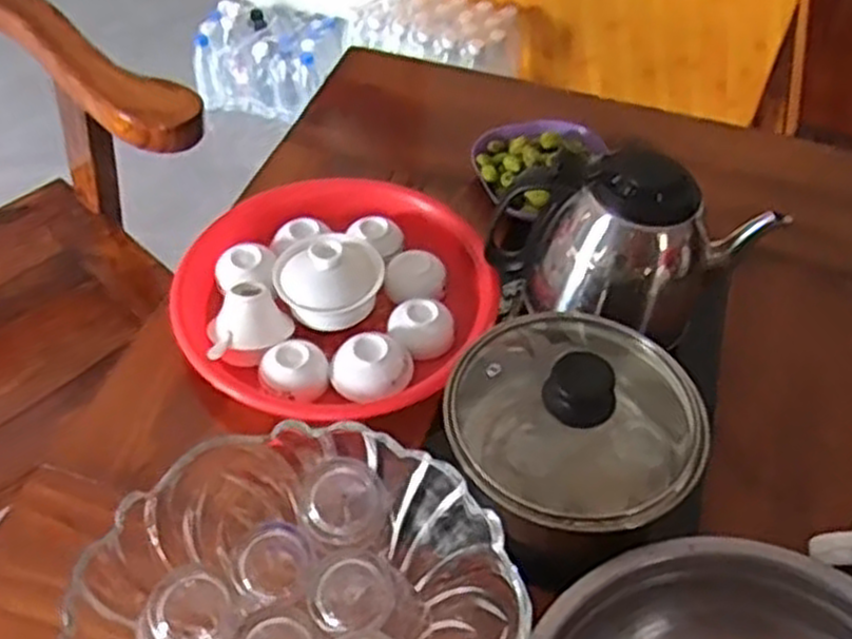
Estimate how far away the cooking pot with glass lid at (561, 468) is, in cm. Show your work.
Endpoints: (557, 312), (557, 589)
Physical size ≈ 18.0 cm
Size in pixels = 589 - 312 = 277 px
Focal length ≈ 850 px
Distance from the camera = focal length × physical size / size in pixels = 850 × 18.0 / 277 = 55.2 cm
